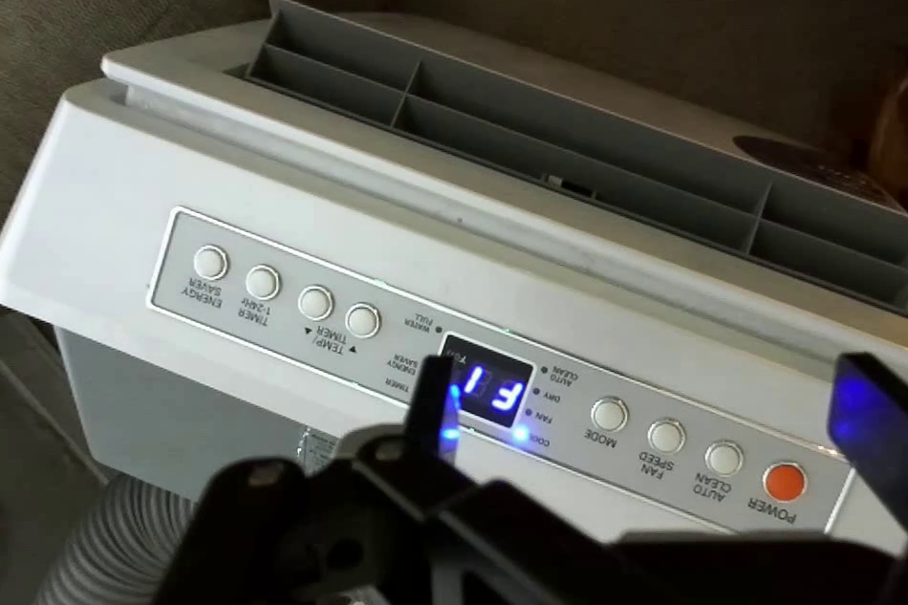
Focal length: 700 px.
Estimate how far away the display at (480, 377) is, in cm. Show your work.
Actual size: about 3.0 cm
Opposite edges: (467, 413), (491, 350)
Apparent size = sqrt((491 - 467)^2 + (413 - 350)^2) = 67 px
Distance = focal length * actual size / apparent size = 700 * 3.0 / 67 = 31.3 cm
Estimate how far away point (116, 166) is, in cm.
31.6
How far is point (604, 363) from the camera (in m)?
0.298
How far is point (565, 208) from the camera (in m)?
0.316
